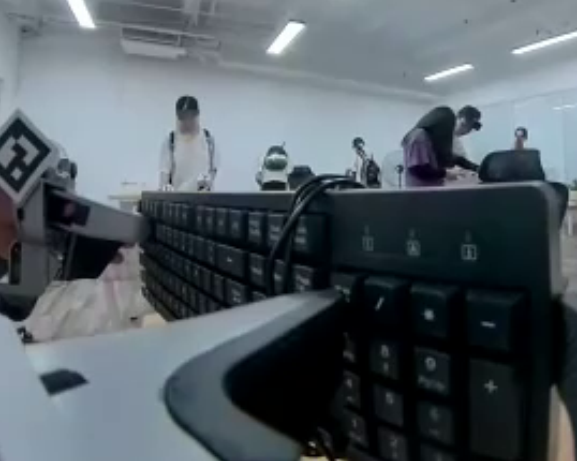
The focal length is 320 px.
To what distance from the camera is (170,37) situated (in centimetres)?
444.3

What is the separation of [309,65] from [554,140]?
447.4cm

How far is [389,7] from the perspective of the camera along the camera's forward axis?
391.4 cm

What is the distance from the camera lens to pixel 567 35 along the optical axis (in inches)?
96.28

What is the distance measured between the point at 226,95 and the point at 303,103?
1.342 m

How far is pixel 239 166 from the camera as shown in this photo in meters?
5.578

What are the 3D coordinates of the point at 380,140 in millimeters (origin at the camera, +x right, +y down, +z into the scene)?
(1746, -1766, 6148)

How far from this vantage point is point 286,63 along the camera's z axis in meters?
5.224

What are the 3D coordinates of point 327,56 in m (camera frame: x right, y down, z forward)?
(0.488, -3.046, 5.336)

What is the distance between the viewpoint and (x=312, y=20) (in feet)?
15.214

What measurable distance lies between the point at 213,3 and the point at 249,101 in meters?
1.786

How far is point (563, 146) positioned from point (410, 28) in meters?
3.358

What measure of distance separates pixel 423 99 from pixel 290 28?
3562mm

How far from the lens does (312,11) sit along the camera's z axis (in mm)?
4338

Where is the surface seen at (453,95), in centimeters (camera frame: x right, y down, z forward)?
(316.1, -268.2, 548.5)

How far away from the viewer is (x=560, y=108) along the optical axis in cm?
355.1

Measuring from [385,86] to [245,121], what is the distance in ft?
8.821

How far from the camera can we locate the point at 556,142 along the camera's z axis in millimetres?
3706
